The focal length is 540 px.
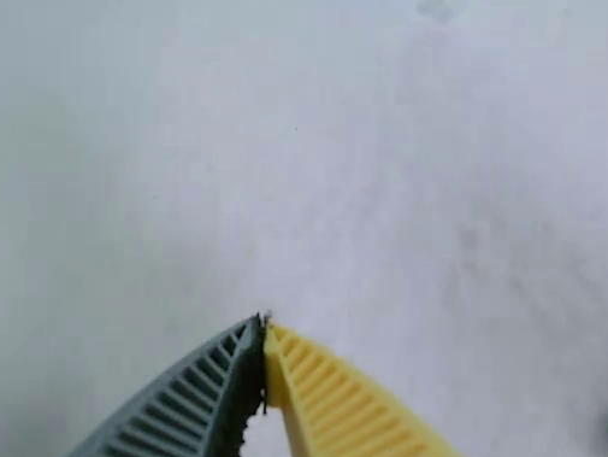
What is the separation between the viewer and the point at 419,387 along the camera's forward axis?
19.1cm

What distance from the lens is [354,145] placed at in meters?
0.231

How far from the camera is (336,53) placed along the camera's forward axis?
9.91 inches

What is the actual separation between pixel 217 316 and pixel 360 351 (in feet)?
0.176

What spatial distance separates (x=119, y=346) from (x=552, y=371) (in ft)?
0.506

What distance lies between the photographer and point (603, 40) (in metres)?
0.256

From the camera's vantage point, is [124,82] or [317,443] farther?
[124,82]

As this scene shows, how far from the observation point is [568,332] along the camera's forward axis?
0.201m

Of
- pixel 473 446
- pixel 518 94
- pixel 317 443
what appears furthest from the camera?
pixel 518 94

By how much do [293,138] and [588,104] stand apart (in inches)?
5.14

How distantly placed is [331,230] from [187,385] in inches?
4.83

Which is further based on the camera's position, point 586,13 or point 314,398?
point 586,13

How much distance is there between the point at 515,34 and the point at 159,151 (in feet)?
0.568

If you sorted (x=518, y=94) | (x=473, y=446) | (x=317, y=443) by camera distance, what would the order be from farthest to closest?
(x=518, y=94)
(x=473, y=446)
(x=317, y=443)

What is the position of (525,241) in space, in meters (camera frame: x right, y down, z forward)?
(0.087, 0.005, 0.215)

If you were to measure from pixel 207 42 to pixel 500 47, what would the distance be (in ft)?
0.447

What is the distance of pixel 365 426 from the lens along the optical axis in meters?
0.095

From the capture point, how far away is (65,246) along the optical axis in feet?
0.692

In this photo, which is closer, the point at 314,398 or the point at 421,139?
the point at 314,398

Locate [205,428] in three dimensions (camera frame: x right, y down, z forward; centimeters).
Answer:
(-1.7, 3.4, 9.4)

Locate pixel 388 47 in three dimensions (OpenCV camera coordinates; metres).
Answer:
(0.039, -0.084, 0.253)

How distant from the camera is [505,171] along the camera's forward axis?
8.92 inches

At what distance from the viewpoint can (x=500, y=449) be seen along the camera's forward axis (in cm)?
18.2
